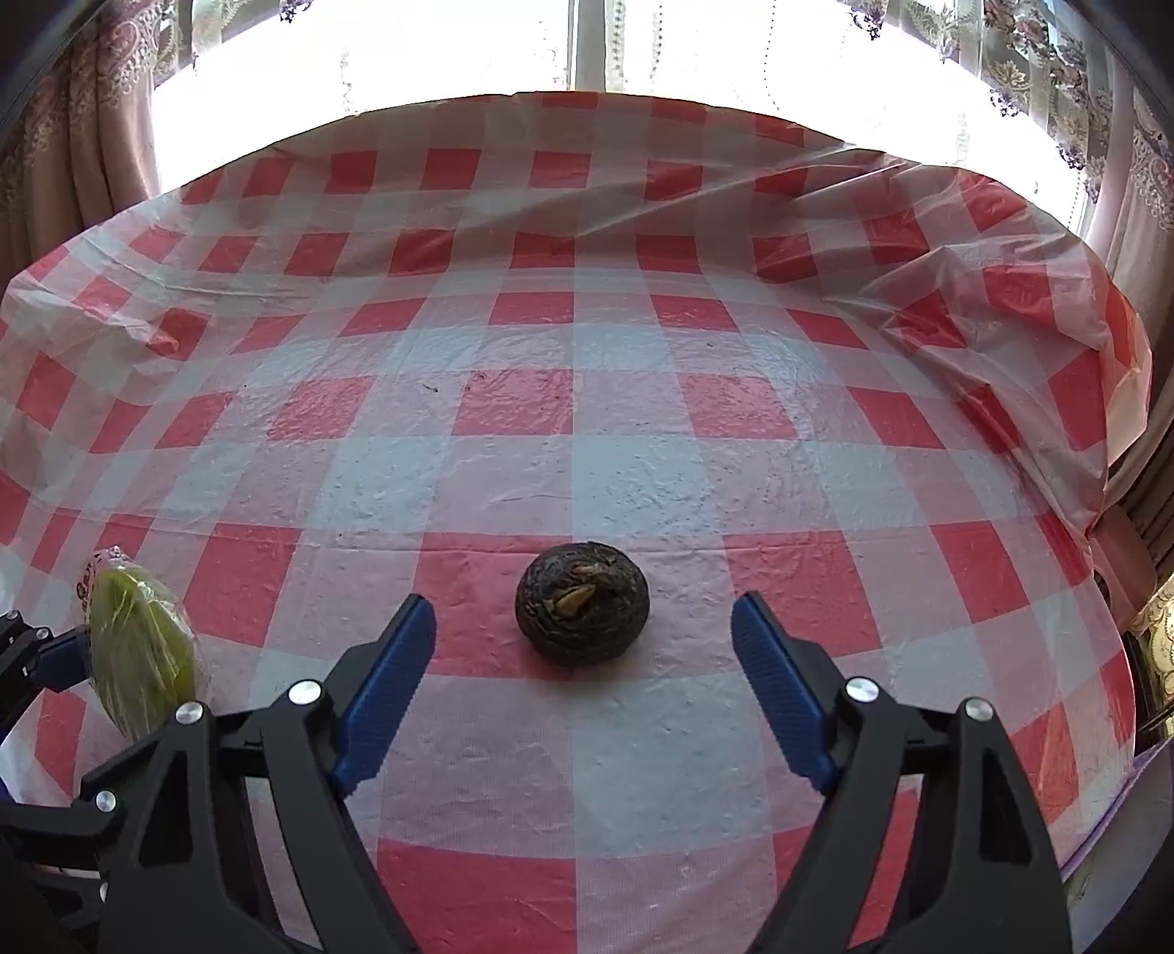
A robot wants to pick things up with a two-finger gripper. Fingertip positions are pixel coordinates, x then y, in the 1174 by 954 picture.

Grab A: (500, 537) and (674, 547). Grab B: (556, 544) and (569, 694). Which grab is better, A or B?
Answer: B

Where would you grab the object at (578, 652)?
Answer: [[488, 605], [679, 613]]

